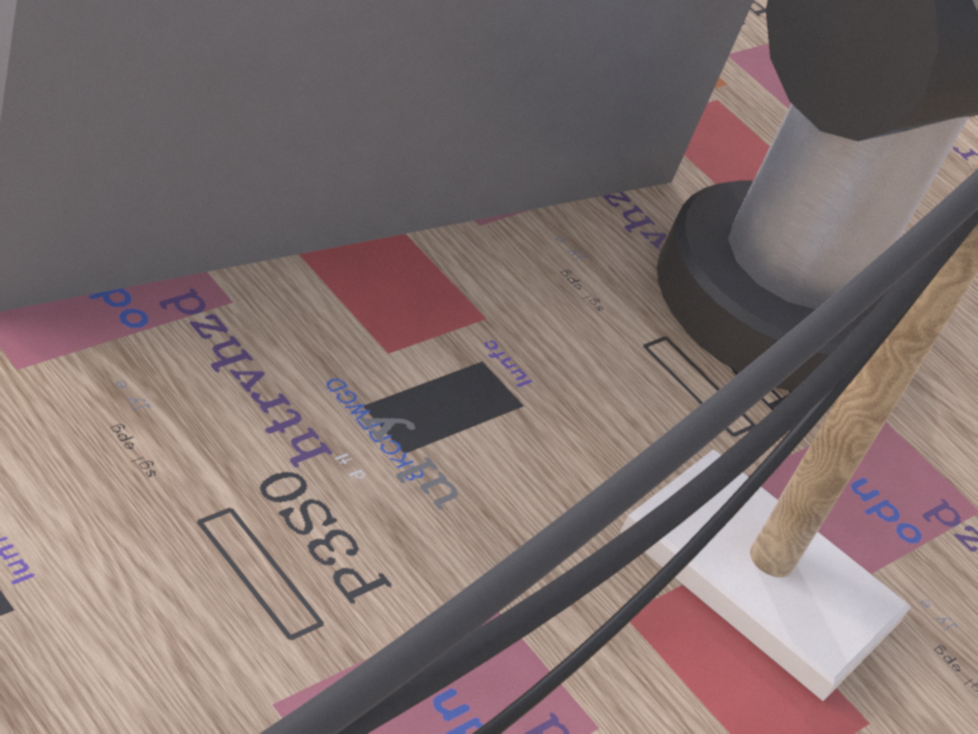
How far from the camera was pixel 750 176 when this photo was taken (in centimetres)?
104.3

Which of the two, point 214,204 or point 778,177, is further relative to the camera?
point 778,177

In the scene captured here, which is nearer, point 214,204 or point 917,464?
point 214,204

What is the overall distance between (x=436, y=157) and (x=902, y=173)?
0.719 feet

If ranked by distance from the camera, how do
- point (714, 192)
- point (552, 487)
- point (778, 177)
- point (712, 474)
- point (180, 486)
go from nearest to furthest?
point (712, 474)
point (180, 486)
point (552, 487)
point (778, 177)
point (714, 192)

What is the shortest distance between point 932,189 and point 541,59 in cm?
32.0

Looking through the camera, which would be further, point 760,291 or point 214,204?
point 760,291

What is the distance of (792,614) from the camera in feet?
2.575

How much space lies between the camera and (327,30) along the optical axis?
78.6 centimetres

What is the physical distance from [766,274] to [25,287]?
0.354 m

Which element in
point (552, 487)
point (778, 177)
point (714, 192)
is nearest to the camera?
point (552, 487)

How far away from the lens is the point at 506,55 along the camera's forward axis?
862 mm

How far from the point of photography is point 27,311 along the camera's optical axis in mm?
804

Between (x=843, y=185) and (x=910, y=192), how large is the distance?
34mm

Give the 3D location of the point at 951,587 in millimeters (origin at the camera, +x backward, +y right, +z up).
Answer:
(-848, 212, -101)

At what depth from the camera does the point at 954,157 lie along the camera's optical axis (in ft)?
3.683

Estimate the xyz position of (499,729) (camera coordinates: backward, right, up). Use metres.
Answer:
(-0.589, 0.004, -0.116)

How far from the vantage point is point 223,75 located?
30.35 inches

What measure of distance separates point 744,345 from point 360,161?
0.679ft

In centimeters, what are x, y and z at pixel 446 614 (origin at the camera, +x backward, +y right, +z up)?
(-47.0, -1.1, -6.3)

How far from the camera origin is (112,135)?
76.1cm

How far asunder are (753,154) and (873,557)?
300mm

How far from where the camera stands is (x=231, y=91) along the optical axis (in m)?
0.781
